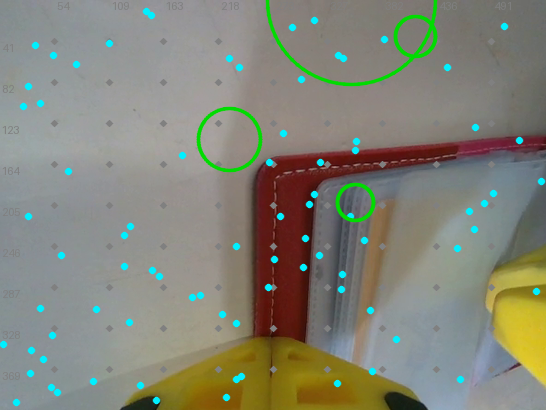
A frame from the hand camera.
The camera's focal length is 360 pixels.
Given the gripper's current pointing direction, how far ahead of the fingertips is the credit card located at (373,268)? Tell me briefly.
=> Approx. 0.007 m.
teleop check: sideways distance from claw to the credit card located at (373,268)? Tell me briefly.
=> Around 0.025 m to the right.
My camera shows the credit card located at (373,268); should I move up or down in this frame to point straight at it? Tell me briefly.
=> Up, in its own frame.
